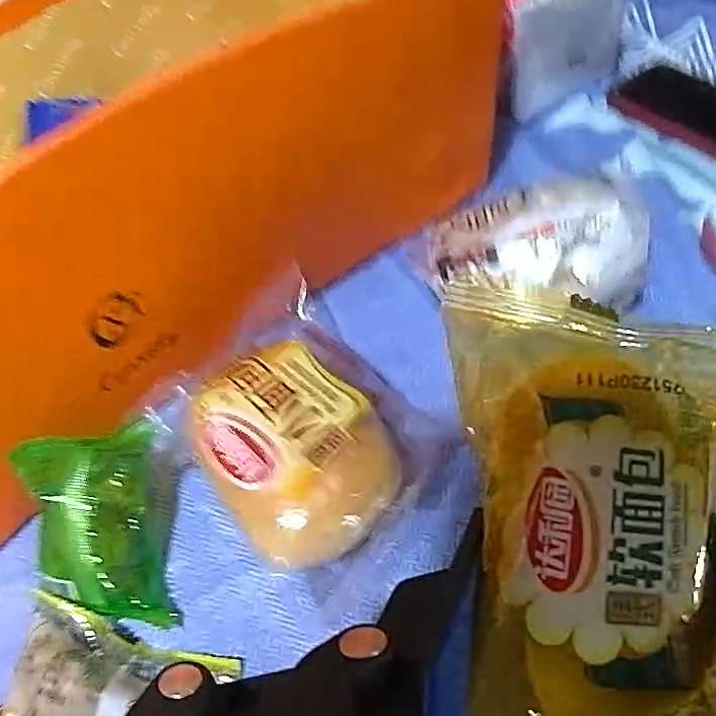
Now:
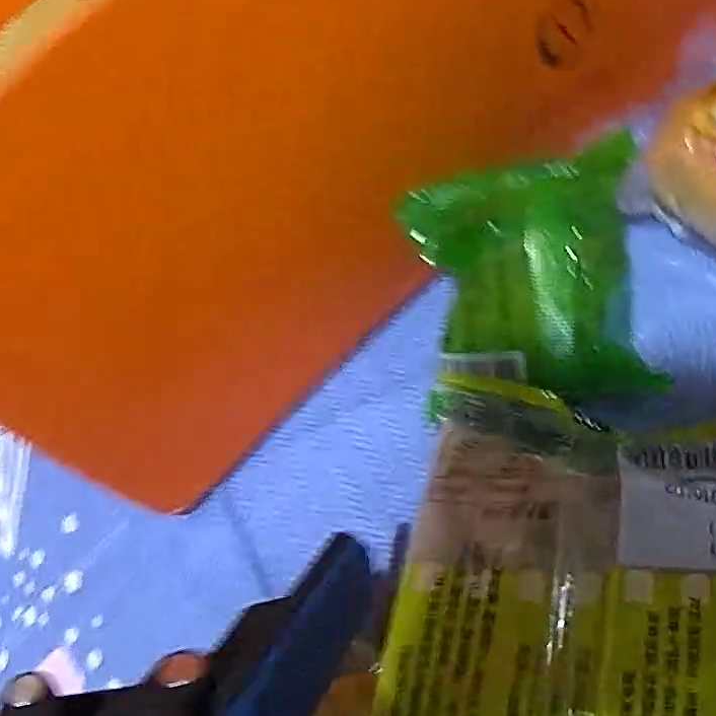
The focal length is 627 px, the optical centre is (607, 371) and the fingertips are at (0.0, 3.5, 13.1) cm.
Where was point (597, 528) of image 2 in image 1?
out of view
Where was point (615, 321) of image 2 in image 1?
[157, 555]
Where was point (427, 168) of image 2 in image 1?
[25, 427]
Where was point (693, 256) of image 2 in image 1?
[218, 506]
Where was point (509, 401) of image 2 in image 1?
[64, 613]
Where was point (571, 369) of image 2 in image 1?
[101, 598]
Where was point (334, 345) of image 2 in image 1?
[5, 526]
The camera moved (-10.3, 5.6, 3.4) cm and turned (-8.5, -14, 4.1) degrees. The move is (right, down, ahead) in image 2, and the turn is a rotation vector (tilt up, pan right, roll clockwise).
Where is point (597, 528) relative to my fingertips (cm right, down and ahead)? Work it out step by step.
In image 1: out of view, so can't triangulate
Estimated depth: about 11.4 cm
Right of the camera = (x - centre x) * depth / focal length = (597 - 607) * 11.4 / 627 = -0.2 cm
Down from the camera = (y - centre y) * depth / focal length = (528 - 371) * 11.4 / 627 = 2.9 cm
Offset = (right, down, depth) - fingertips = (-0.2, 2.9, 11.4) - (0.0, 3.5, 13.1) = (-0.2, -0.6, -1.7) cm
Between the fingers? yes
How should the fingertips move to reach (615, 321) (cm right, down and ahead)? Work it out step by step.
In image 1: (157, 555)
Lens distortion: too large to triangulate
Estimated depth: about 14.6 cm
Right of the camera = (x - centre x) * depth / focal length = (615 - 607) * 14.6 / 627 = 0.2 cm
Down from the camera = (y - centre y) * depth / focal length = (321 - 371) * 14.6 / 627 = -1.2 cm
Offset = (right, down, depth) - fingertips = (0.2, -1.2, 14.6) - (0.0, 3.5, 13.1) = (0.2, -4.7, 1.5) cm
Between the fingers? no
